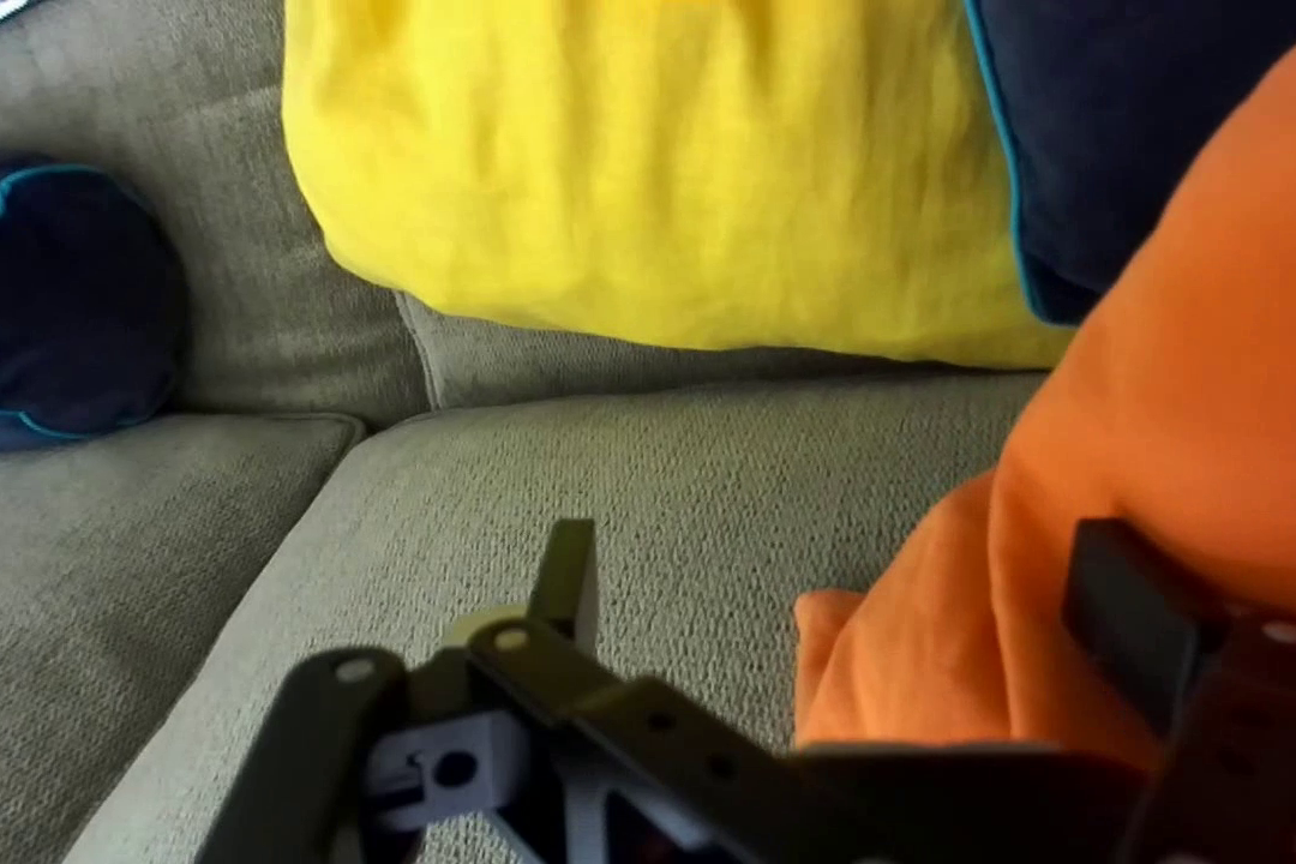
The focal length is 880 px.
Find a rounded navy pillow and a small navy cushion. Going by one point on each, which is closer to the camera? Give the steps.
Rounded navy pillow: pixel (37, 262), depth ≈ 48.1 cm
Small navy cushion: pixel (1121, 76), depth ≈ 24.1 cm
Compare the depths: 24.1 < 48.1
Closer to the camera: small navy cushion
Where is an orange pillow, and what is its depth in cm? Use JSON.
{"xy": [1227, 421], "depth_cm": 12.4}
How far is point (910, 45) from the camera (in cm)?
28.0
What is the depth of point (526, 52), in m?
0.298
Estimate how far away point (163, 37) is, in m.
0.516
